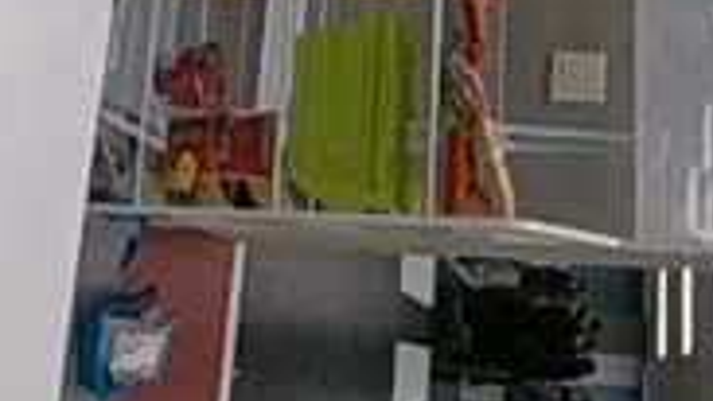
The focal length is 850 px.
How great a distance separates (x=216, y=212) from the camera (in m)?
1.518

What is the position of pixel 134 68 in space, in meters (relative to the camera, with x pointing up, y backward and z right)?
(0.322, -1.985, -0.540)

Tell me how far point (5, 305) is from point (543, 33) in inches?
75.24

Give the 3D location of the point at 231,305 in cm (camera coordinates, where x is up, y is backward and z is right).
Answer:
(-39.0, -313.3, -47.3)

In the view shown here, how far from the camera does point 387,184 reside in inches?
60.46

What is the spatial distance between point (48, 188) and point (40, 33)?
0.102 meters

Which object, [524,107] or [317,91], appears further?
[524,107]

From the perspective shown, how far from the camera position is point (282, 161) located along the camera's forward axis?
1.590 metres

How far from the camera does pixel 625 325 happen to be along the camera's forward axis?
12778 millimetres

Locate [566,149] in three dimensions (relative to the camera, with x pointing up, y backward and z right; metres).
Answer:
(0.122, -2.050, 0.483)

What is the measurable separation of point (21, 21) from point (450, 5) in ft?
3.789

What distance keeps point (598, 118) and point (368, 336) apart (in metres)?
3.677

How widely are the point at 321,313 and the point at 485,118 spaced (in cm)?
313.2

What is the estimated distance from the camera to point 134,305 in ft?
7.178

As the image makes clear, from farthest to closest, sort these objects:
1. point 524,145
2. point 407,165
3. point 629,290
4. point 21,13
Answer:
point 629,290 > point 524,145 > point 407,165 > point 21,13

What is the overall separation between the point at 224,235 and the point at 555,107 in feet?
4.204

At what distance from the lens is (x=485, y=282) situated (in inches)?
433.33

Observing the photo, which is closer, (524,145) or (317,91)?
(317,91)

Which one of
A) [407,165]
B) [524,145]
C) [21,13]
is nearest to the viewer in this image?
[21,13]

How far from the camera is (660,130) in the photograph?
1644 millimetres

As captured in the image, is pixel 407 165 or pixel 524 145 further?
pixel 524 145

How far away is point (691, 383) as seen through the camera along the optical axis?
9.977 meters

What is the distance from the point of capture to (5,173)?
0.488 meters
